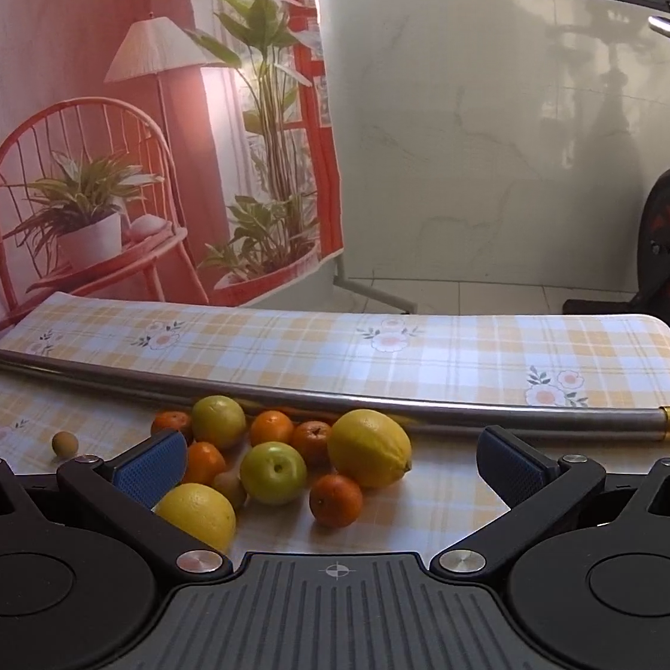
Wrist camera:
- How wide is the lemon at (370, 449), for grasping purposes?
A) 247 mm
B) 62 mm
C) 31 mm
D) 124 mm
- B) 62 mm
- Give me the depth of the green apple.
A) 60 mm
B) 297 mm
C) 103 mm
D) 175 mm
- B) 297 mm
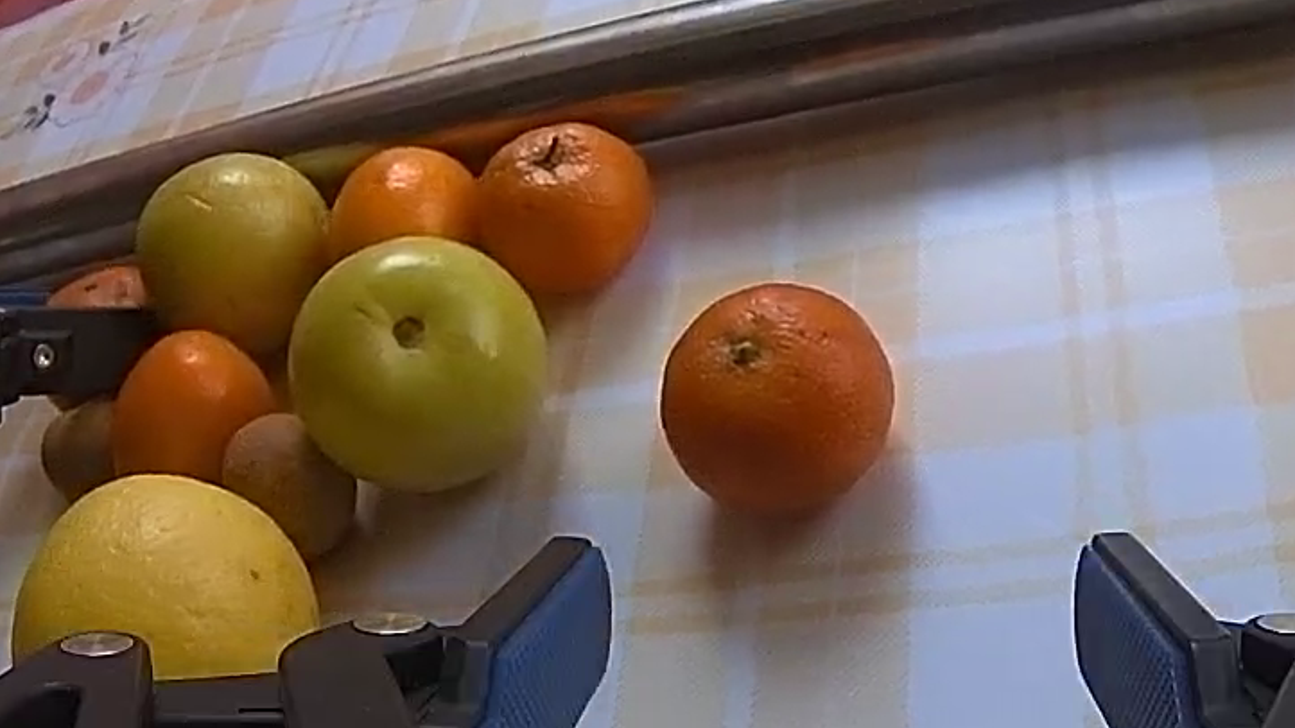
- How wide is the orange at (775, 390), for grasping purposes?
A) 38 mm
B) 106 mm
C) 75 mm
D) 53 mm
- A) 38 mm
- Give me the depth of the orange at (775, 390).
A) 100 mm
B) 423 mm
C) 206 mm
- C) 206 mm
